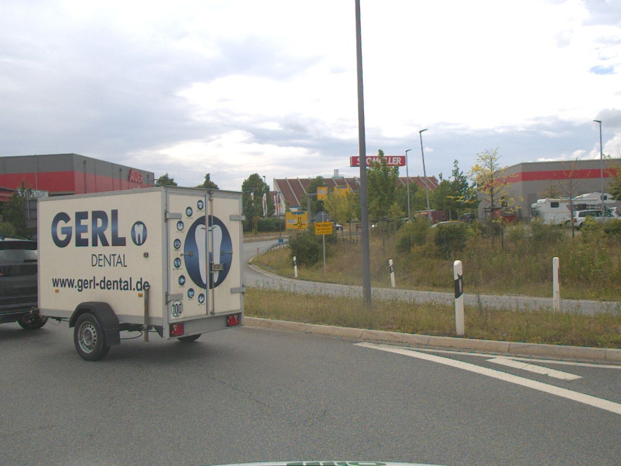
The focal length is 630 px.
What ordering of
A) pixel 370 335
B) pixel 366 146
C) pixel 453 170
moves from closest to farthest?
pixel 370 335 → pixel 366 146 → pixel 453 170

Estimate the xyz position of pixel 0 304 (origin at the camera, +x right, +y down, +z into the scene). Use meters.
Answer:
(-4.75, 1.04, 9.56)

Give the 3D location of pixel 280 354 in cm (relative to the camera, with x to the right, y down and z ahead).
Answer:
(-39, 150, 814)

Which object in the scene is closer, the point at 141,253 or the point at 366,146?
the point at 141,253

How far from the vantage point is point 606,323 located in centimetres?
905

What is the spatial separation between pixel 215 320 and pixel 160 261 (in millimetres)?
971

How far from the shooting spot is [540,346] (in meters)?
7.78

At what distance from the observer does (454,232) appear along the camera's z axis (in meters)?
28.9

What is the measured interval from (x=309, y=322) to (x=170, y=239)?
3690 mm

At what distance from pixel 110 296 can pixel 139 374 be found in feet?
4.39

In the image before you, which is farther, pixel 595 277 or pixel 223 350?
pixel 595 277

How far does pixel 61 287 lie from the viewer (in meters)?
8.59

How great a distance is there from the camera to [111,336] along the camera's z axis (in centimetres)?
776

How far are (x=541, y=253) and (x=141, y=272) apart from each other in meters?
18.9

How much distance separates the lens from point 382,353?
7963mm

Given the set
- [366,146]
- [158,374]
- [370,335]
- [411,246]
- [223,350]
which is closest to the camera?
[158,374]

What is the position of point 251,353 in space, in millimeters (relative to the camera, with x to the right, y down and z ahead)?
(-770, 1507, 8195)

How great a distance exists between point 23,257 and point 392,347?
19.3 ft

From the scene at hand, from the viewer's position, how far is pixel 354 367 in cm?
715

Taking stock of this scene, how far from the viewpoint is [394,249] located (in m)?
32.3

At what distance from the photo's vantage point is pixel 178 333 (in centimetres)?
858

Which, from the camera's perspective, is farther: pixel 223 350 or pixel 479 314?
pixel 479 314

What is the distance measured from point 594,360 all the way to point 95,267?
6239 millimetres
